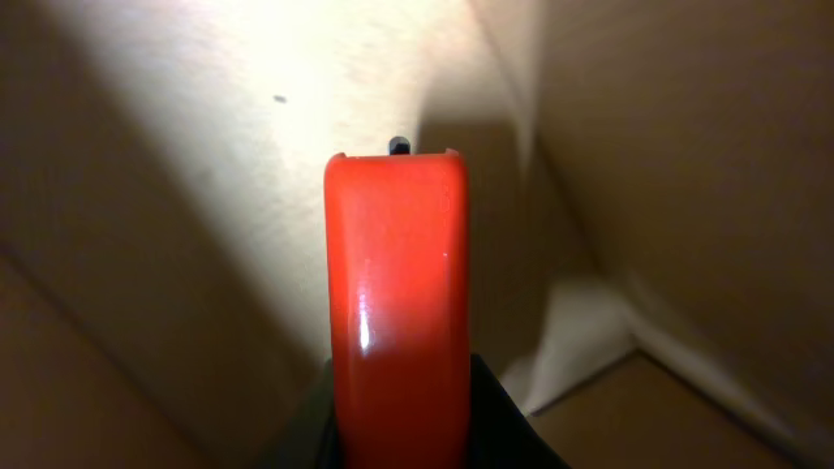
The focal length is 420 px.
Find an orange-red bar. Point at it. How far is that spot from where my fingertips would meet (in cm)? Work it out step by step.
Where the fingertips would meet: at (412, 387), depth ≈ 9.5 cm
Orange-red bar: at (395, 196), depth ≈ 6.1 cm
Ahead = object depth − fingertip depth = 6.1 − 9.5 = -3.4 cm
Right of the fingertips ≈ -0.2 cm
Down from the fingertips ≈ -4.0 cm
Straight-line distance = √(ahead² + right² + down²) = √((-3.4)² + (-0.2)² + (-4.0)²) = 5.3 cm
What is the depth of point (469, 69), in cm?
11.0
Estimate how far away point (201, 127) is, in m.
0.104
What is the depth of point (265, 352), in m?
0.120
